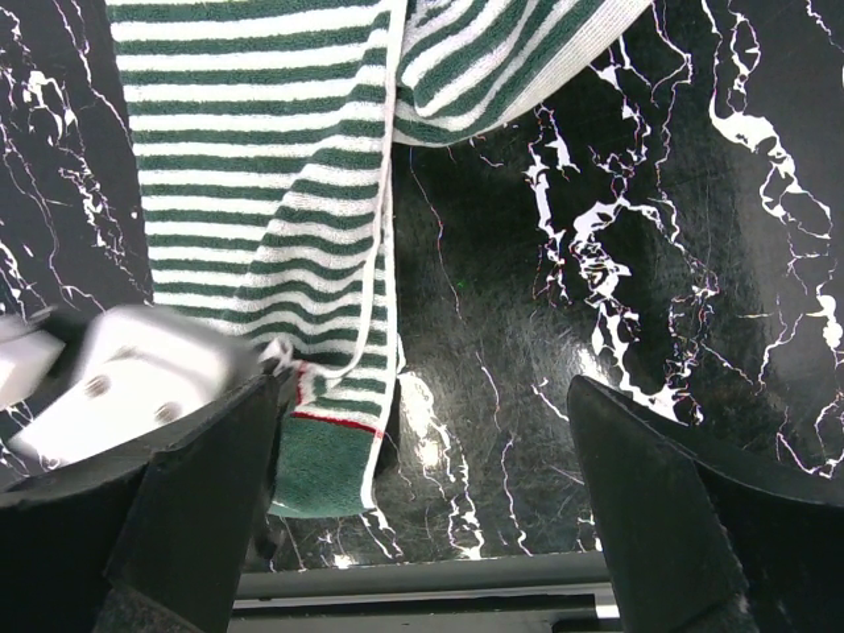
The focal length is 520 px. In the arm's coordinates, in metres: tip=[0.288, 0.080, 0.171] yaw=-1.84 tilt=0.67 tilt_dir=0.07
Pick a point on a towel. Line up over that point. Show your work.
Towel: at (271, 106)
Going straight down, the gripper lands at: (495, 289)
Gap right in the picture ≈ -0.124 m
Gap up in the picture ≈ 0.104 m
Picture right, in the arm's axes = (cos(yaw), sin(yaw)) = (cos(-1.84), sin(-1.84)) = (-0.266, -0.964)
Picture up, in the arm's axes = (-sin(yaw), cos(yaw)) = (0.964, -0.266)
Move = gap right · picture right + gap up · picture up = -0.124 · (-0.266, -0.964) + 0.104 · (0.964, -0.266) = (0.133, 0.092) m
New position = tip + move = (0.288, 0.080) + (0.133, 0.092) = (0.421, 0.172) m
Length of the move = √(0.133² + 0.092²) = 0.162 m
Lined up to begin with (within 0.02 m)? 0.162 ≥ 0.02, so no
